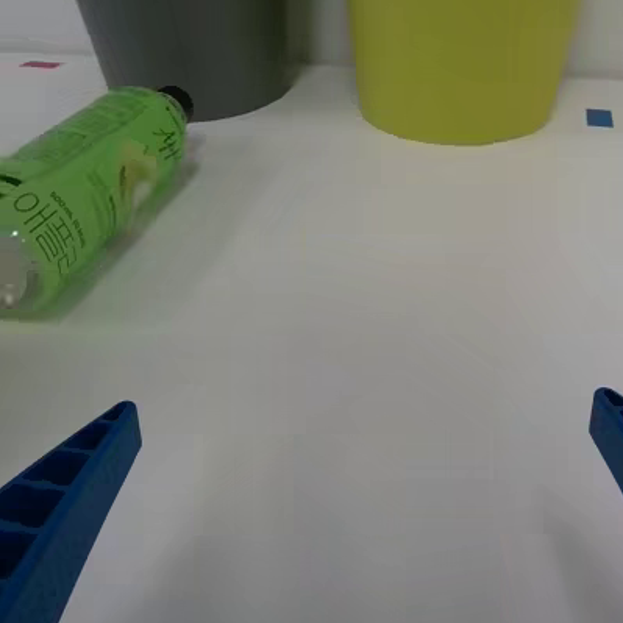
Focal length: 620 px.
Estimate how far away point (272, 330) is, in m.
0.279
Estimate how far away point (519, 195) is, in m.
0.381
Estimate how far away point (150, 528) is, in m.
0.198
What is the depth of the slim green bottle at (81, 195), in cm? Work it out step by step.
Real span ≈ 5.9 cm
Endpoints: (33, 143), (116, 232)
Apparent span = √((116 - 33)² + (232 - 143)²) = 122 px
Depth = focal length × real span / apparent span = 620 × 5.9 / 122 = 30.0 cm
